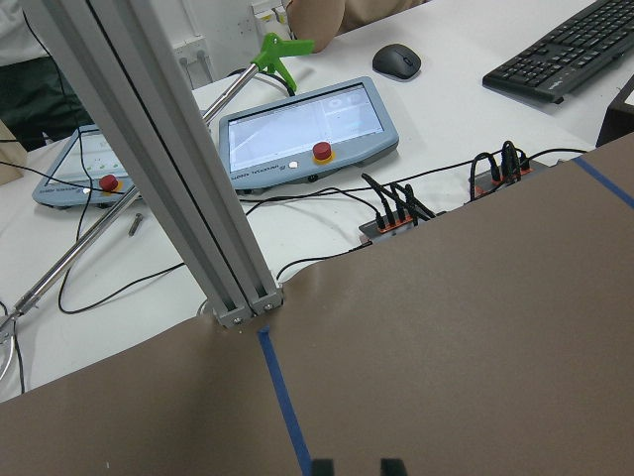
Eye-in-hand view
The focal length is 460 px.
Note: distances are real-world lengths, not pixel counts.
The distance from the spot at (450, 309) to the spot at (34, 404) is 41.4 cm.
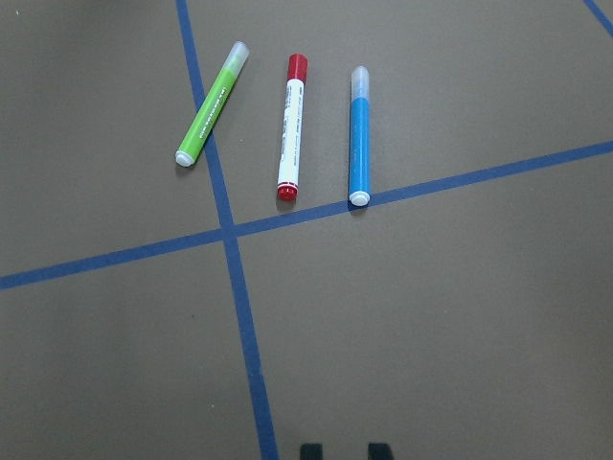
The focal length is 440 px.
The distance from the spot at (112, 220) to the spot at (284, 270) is 13.7 cm.
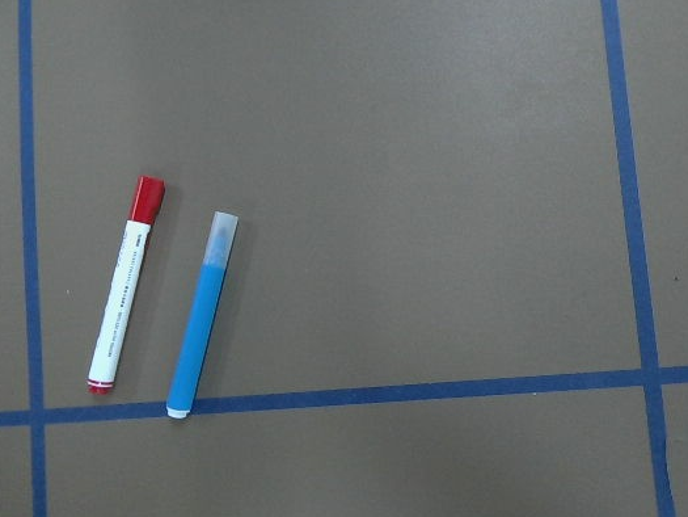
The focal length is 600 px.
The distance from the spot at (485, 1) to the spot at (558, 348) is 22.7 cm.
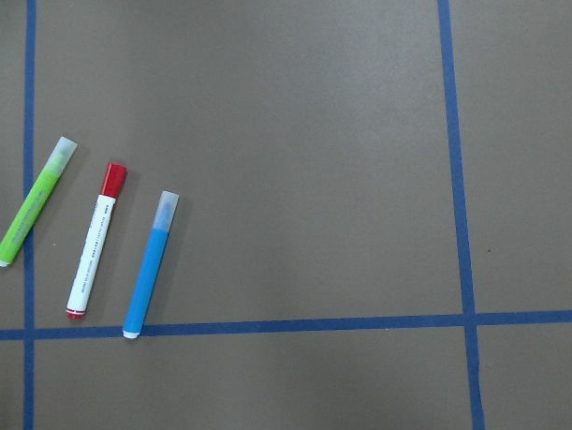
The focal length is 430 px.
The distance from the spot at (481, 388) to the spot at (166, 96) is 38.1 cm.
